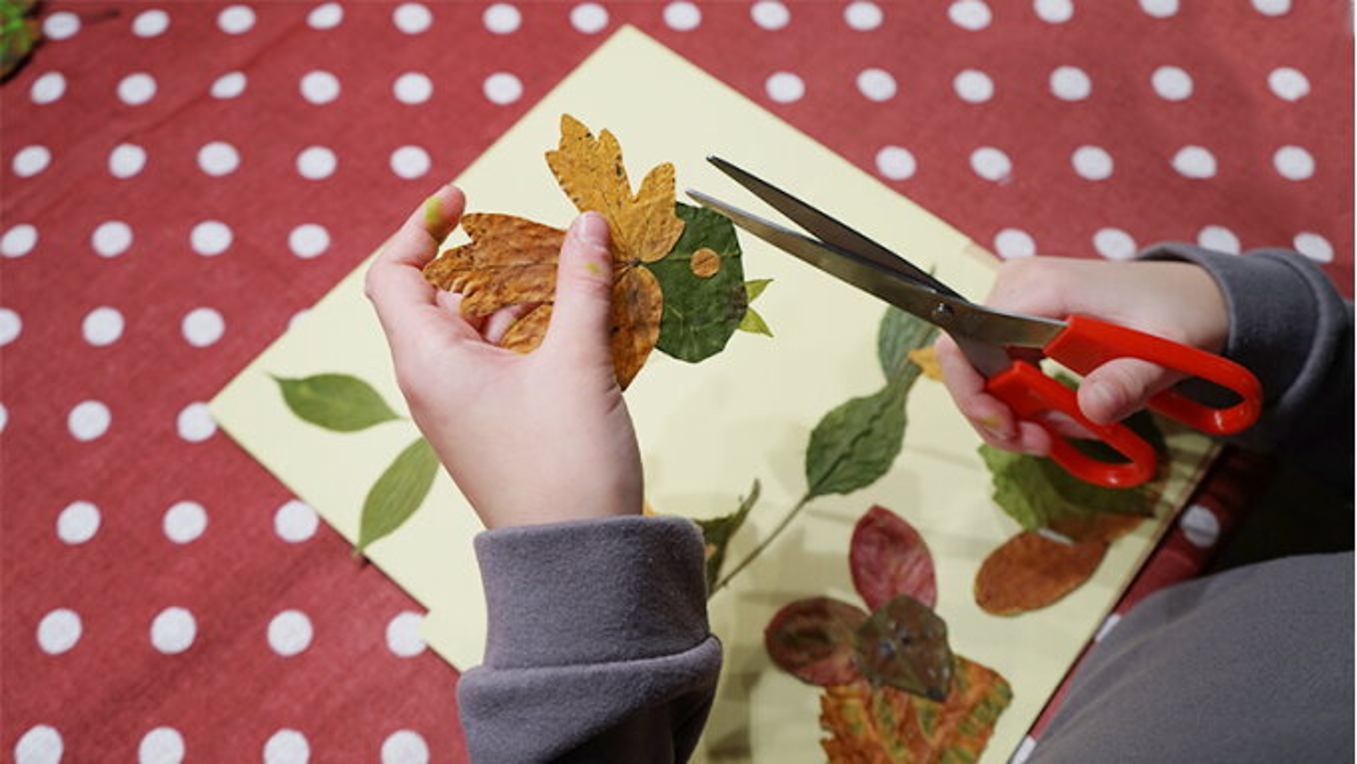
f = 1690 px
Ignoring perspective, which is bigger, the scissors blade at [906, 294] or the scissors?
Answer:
The scissors, I'd say.
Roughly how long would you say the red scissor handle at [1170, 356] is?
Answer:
It's 0.072 metres long.
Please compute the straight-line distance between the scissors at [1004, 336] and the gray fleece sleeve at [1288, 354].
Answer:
Best guess: 0.118 metres.
